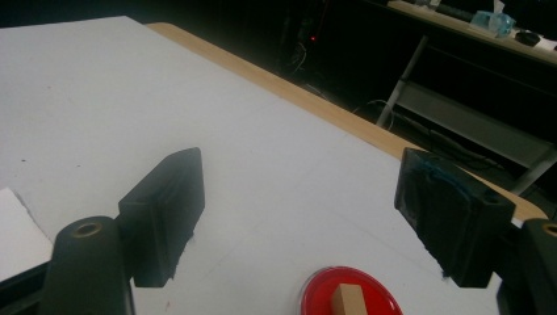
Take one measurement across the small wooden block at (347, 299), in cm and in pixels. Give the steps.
Actual size ≈ 2.0 cm
Opposite edges: (333, 299), (363, 299)
Size in the image = 363 - 333 = 30 px
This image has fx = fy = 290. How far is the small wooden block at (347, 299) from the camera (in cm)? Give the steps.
Depth = focal length * actual size / size in the image = 290 * 2.0 / 30 = 19.3 cm
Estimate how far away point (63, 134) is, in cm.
29.2
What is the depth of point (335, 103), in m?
1.82
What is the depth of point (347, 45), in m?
1.68
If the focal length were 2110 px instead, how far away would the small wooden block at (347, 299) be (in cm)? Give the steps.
Depth = focal length * actual size / size in the image = 2110 * 2.0 / 30 = 140.7 cm
